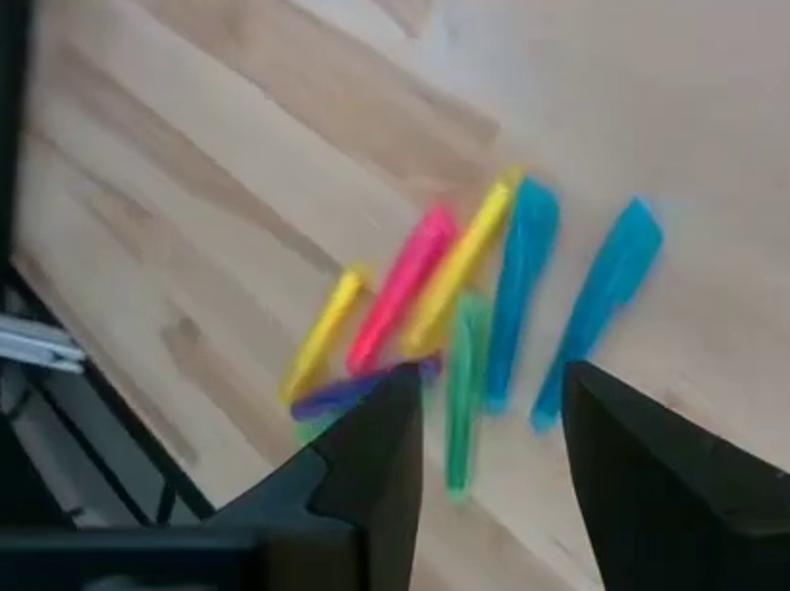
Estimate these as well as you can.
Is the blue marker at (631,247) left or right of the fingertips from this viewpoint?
right
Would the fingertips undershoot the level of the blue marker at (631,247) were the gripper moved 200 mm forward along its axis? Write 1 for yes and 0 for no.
0
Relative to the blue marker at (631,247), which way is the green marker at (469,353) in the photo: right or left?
left
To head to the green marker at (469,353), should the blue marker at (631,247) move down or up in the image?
down
